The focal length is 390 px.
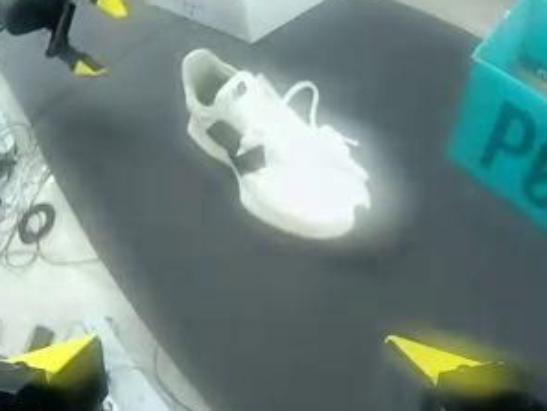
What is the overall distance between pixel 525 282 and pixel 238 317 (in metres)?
0.320

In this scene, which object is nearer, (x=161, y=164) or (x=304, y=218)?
(x=304, y=218)

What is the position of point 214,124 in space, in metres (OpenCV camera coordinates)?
(-0.068, -0.093, 0.439)

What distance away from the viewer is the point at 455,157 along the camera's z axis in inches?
17.76

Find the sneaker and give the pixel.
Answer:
[279,150]

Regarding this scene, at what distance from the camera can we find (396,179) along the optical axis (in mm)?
454

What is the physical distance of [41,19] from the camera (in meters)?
0.410

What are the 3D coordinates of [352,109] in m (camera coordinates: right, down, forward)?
(0.111, -0.133, 0.525)

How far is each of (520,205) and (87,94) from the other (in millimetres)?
706

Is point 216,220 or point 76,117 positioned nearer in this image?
point 216,220

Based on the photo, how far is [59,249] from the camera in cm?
135.7

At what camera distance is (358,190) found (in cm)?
36.8

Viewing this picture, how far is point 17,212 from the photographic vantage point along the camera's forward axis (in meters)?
1.496

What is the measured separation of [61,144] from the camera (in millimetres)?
568

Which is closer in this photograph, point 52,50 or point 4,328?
point 52,50

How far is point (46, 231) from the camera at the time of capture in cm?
141.7

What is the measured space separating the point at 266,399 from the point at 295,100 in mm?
398

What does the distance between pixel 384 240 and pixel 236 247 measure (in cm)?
16.3
